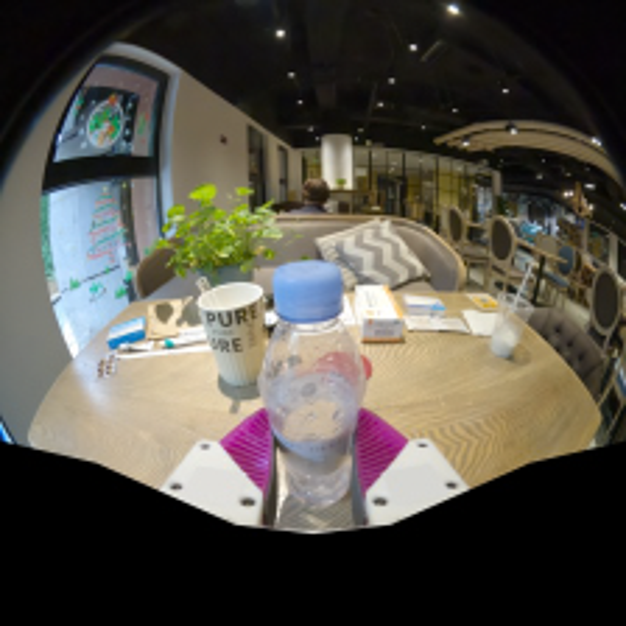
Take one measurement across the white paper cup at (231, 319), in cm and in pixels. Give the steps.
Physical span ≈ 14.8 cm
Edge pixels: (231, 283), (231, 384)
Span in the image = 384 - 283 = 101 px
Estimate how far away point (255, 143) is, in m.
3.377
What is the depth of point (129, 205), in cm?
117.6
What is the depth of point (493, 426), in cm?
23.4
